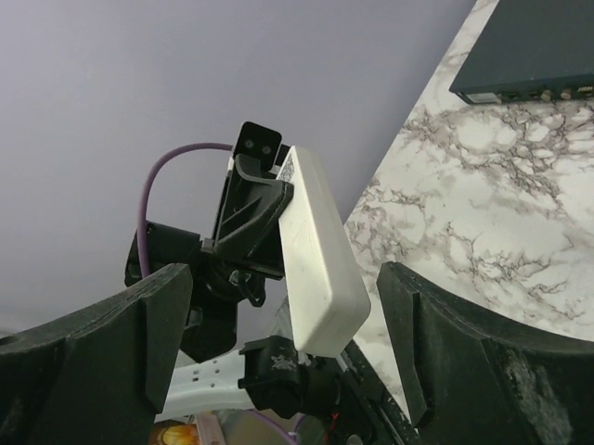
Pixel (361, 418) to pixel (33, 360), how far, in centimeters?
47.9 centimeters
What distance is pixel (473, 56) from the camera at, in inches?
20.4 inches
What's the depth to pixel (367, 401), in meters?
0.476 meters
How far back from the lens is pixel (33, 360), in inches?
2.4 inches
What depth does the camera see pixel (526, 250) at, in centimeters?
37.5 centimeters
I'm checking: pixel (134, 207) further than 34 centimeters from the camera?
yes
